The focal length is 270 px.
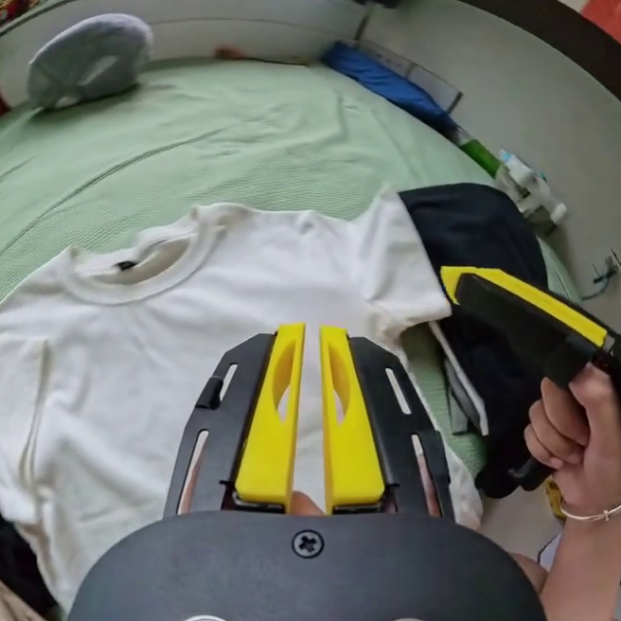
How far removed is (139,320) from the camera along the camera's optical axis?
300mm

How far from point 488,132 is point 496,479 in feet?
4.662

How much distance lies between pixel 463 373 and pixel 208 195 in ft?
1.621

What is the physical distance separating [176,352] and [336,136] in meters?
0.687

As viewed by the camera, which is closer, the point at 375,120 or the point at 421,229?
the point at 421,229

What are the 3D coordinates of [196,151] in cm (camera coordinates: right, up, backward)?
(-24.8, 35.4, -50.4)

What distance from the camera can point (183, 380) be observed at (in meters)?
0.281

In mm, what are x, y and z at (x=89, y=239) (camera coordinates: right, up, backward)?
(-346, 121, -329)

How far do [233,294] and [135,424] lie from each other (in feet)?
0.672

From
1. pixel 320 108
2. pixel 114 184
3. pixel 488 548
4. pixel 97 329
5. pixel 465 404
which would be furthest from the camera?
pixel 320 108

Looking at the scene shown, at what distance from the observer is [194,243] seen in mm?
373

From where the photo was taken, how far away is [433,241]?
36.1cm

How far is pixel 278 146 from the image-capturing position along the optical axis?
1.830 feet

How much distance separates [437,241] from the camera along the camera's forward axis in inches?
14.11

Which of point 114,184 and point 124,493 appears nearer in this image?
point 124,493

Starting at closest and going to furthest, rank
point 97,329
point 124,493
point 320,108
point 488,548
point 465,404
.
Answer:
point 488,548 < point 124,493 < point 97,329 < point 465,404 < point 320,108

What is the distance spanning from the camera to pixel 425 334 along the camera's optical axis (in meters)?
0.390

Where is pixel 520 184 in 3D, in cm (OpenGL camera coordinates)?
(71.5, 46.1, -69.9)

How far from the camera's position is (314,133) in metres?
0.638

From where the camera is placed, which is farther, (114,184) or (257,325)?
(114,184)

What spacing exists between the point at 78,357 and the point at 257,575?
13.87 inches

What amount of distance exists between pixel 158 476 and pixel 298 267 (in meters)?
0.333

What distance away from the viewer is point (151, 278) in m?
0.330
